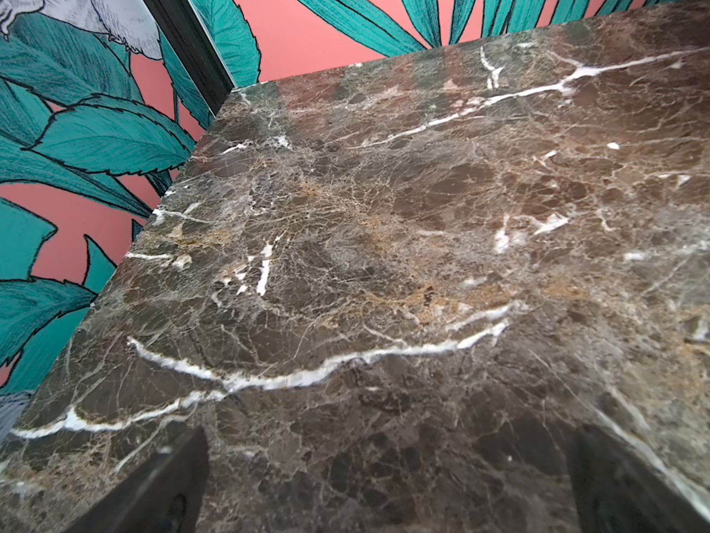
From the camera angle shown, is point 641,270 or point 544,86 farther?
point 544,86

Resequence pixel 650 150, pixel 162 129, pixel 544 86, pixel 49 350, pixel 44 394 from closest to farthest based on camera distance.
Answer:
pixel 650 150 → pixel 44 394 → pixel 544 86 → pixel 49 350 → pixel 162 129

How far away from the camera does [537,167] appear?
0.228 m

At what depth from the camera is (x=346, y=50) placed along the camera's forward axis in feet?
1.334

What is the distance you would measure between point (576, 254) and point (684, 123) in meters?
0.120

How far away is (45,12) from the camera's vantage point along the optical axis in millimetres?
297

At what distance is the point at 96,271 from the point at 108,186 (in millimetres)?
71

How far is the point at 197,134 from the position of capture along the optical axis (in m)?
0.447

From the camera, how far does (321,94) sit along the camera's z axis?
0.373 metres

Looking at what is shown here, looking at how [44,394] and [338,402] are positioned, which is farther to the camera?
[44,394]

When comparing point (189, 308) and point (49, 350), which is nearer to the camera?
point (189, 308)

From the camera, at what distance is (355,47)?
1.319 feet

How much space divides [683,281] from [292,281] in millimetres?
207

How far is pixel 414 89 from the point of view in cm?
32.6

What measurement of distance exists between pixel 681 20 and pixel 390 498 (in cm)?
38.8

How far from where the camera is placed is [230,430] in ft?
0.641

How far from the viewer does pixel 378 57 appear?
0.406m

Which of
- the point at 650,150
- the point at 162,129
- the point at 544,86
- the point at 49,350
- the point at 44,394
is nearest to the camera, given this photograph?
the point at 650,150

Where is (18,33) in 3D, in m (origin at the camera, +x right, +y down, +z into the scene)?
(-0.250, -0.163, 0.281)

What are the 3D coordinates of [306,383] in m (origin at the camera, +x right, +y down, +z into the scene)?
(-0.024, 0.055, 0.196)

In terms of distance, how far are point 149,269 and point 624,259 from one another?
0.310 metres

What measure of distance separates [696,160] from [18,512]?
0.401m

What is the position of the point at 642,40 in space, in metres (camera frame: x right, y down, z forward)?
(0.231, -0.170, 0.267)
